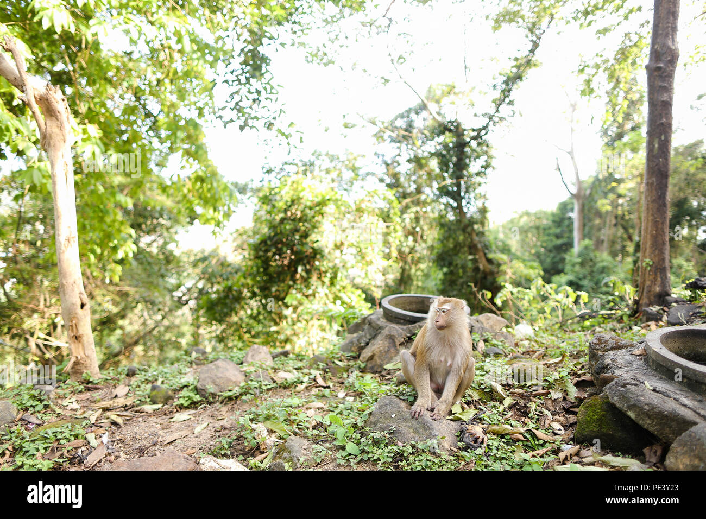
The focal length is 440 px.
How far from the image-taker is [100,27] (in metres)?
4.57

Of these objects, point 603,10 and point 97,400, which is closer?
point 97,400

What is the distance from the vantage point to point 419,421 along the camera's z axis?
11.1 ft

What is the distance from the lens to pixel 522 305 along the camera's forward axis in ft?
27.4

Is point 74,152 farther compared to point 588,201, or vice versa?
point 588,201

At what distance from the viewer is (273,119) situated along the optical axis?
7000mm

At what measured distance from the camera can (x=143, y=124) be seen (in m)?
6.98

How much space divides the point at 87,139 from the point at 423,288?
29.6 ft

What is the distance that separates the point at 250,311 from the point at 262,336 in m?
0.74

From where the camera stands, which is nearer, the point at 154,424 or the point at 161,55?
the point at 154,424

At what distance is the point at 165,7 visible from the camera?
20.1ft

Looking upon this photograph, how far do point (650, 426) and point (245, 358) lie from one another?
177 inches

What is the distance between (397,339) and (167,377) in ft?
9.37

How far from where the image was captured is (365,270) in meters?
8.82

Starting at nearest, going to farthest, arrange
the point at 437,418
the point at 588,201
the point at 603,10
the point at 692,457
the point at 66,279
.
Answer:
the point at 692,457
the point at 437,418
the point at 66,279
the point at 603,10
the point at 588,201

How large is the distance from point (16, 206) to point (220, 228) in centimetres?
431

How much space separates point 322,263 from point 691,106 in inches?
519

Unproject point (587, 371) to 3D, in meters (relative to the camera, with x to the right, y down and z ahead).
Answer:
(2.19, 1.04, 4.07)

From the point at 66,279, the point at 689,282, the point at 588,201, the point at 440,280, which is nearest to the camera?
the point at 66,279

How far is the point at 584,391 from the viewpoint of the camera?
3.78 metres

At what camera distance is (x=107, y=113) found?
6.52 meters

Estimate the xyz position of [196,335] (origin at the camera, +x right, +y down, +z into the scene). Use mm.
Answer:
(-3706, 1811, 10375)

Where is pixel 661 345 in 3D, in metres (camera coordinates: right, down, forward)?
(2.28, 0.64, 3.23)
